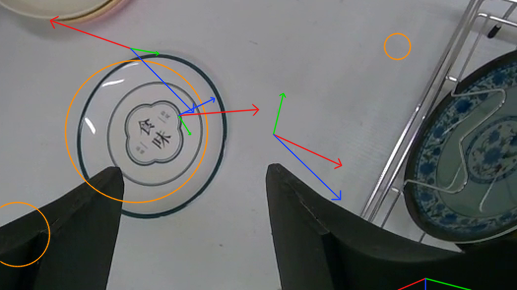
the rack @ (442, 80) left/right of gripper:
right
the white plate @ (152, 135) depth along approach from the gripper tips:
18.7 cm
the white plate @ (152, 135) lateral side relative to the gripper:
left
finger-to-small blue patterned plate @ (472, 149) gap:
25.8 cm
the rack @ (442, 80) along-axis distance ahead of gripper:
17.4 cm
